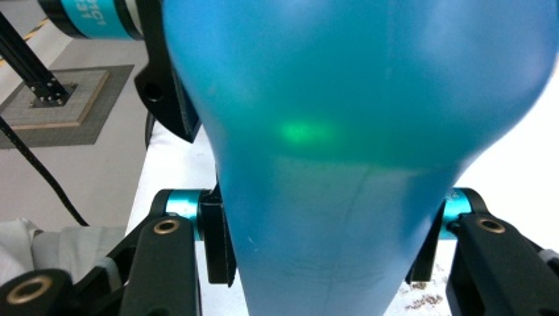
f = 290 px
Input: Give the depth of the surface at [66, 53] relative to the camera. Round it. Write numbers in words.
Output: Seven feet
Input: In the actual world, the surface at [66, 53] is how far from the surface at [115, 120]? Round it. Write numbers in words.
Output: Three feet
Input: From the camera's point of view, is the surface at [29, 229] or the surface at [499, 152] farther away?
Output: The surface at [29, 229]
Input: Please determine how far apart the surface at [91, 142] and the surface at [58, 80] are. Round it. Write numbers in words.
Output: Two feet
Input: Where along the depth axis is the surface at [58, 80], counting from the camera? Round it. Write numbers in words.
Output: Six feet
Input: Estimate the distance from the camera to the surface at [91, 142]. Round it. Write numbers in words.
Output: Five feet
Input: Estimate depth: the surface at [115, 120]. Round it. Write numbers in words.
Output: Five feet
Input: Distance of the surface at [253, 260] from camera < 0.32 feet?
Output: Yep
